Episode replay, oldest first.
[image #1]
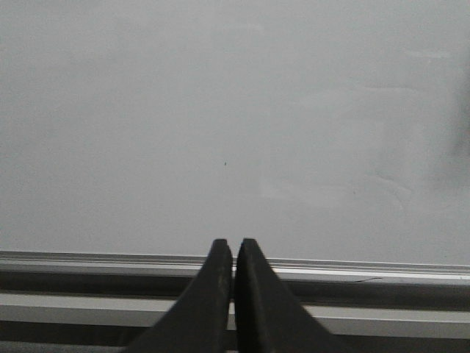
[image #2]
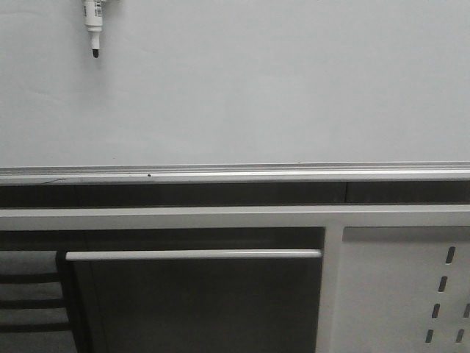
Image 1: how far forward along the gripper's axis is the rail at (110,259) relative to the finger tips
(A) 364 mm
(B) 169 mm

(B)

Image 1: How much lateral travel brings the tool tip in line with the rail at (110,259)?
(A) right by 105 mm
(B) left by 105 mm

(B)

